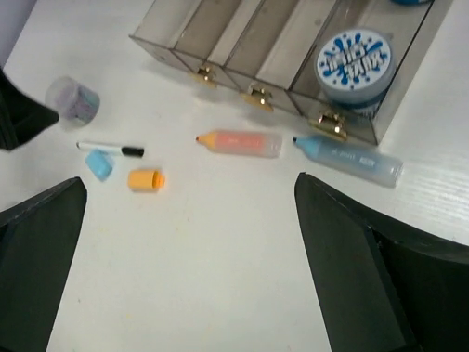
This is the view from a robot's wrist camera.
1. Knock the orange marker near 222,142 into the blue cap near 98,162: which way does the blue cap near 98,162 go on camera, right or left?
Left
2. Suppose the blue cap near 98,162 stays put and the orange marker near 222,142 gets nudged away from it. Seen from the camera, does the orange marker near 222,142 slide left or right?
Right
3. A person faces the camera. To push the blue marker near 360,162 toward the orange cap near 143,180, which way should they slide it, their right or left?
Right
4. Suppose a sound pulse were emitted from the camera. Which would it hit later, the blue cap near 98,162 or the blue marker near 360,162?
The blue cap
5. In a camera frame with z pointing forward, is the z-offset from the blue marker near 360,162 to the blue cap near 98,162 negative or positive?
Positive
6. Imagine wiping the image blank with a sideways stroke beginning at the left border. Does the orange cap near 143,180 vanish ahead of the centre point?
Yes
